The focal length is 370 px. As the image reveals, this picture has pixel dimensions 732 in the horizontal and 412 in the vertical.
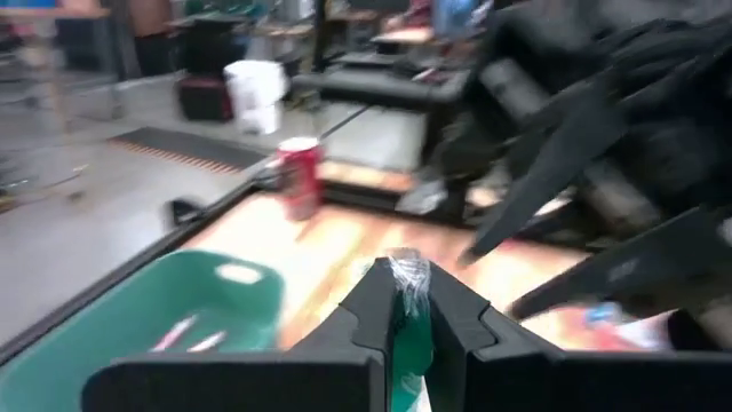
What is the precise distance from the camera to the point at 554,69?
165 millimetres

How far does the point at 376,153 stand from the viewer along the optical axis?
10.530 feet

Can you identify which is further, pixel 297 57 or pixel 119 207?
pixel 297 57

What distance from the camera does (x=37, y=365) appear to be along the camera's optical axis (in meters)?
0.276

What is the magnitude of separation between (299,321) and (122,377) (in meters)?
0.404

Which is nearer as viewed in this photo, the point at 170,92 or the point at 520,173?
the point at 520,173

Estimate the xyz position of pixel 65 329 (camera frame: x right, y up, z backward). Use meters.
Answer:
(-0.245, -0.096, -0.295)

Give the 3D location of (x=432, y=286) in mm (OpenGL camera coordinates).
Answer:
(15, -18, -85)

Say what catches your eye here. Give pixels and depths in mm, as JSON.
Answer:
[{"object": "green candy", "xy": [408, 280], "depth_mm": 90}]

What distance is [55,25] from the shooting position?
3.444m

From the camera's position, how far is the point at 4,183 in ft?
7.991

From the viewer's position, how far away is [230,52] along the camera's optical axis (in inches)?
145.66

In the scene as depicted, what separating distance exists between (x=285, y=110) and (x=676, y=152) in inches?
170.99

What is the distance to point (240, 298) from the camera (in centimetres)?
40.1

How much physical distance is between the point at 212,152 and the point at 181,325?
3.071 m

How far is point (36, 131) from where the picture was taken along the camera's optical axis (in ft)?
10.840

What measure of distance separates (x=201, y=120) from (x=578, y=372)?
430.3 centimetres

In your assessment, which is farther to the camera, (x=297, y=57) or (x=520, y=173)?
(x=297, y=57)
